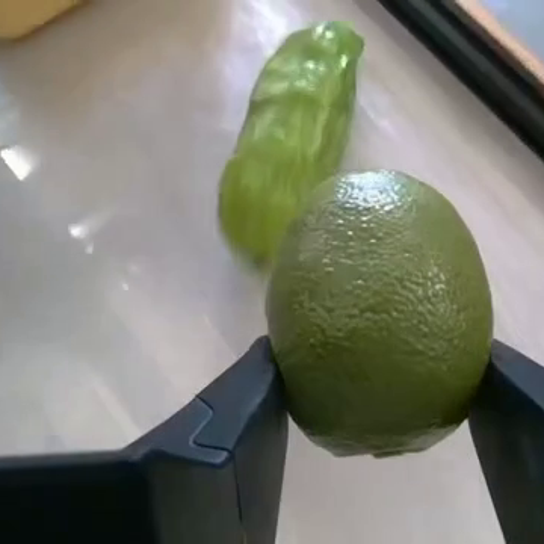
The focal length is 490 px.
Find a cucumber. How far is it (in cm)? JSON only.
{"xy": [292, 142], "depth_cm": 19.6}
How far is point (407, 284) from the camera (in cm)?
8.2
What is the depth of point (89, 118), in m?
0.244
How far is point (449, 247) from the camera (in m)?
0.089
